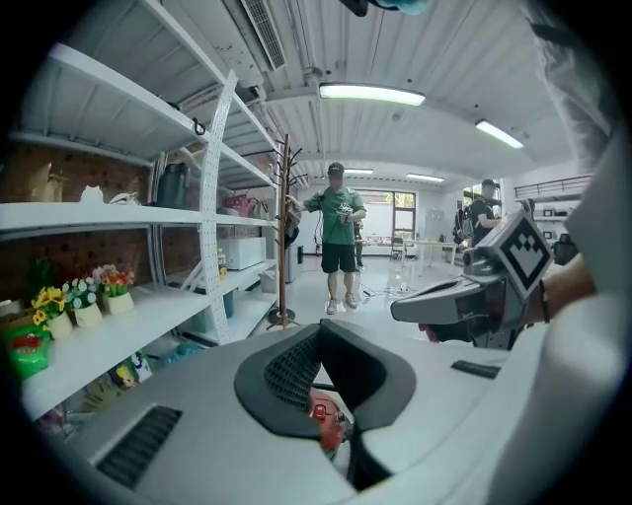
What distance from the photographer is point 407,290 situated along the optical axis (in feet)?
7.264

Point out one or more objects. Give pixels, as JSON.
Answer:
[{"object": "red vacuum", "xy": [323, 417]}]

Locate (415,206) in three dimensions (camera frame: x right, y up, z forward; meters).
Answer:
(3.549, 1.657, 4.750)

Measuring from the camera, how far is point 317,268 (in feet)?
12.154

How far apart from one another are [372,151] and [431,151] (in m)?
1.423

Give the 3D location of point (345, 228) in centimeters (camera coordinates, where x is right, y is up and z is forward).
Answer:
(28.9, 25.3, 157.0)

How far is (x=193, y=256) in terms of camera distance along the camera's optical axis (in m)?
1.166

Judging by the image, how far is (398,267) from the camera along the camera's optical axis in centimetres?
380.6

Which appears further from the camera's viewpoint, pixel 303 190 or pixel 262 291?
pixel 303 190

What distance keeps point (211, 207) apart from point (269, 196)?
1942 mm

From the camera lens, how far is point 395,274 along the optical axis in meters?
3.160

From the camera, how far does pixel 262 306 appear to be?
1409mm

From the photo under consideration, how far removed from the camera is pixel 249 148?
134.6cm

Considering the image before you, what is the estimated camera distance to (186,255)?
1083 mm

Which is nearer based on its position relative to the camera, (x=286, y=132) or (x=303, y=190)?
(x=286, y=132)

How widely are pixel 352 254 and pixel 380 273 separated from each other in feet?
6.672

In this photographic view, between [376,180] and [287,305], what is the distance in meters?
5.044

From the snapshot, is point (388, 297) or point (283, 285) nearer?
point (283, 285)
